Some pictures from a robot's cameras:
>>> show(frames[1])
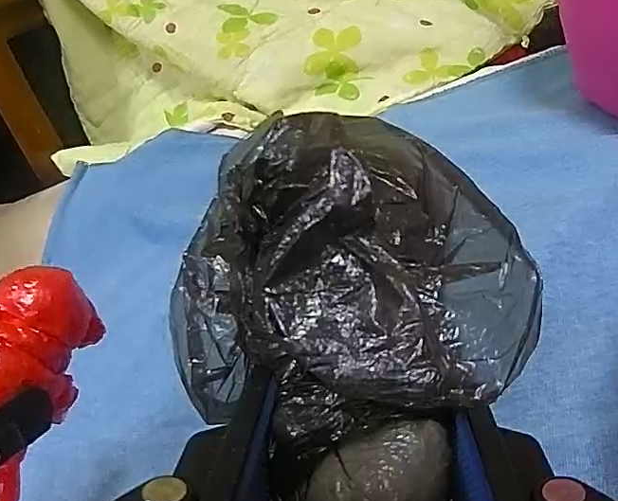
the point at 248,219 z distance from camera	5.1 inches
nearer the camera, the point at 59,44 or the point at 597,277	the point at 597,277
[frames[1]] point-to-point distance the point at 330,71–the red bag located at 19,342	29.7 inches
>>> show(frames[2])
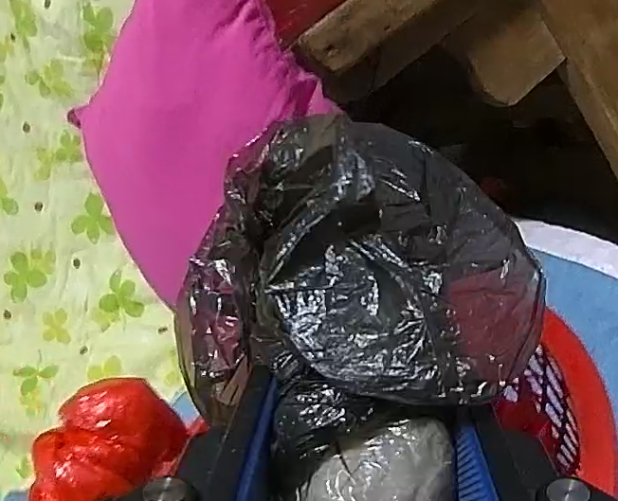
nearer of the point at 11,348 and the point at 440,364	the point at 440,364
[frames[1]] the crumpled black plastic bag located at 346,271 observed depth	4.6 inches
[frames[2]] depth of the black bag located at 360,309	4.4 inches
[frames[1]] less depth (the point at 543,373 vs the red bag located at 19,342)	the red bag located at 19,342
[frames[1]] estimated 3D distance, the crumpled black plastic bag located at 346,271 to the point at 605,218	12.0 inches
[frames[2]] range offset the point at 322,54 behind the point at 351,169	10.2 inches
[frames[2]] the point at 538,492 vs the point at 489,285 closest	the point at 538,492
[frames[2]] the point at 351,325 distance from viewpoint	4.3 inches
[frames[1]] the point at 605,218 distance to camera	14.0 inches
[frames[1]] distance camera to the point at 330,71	34.3 inches
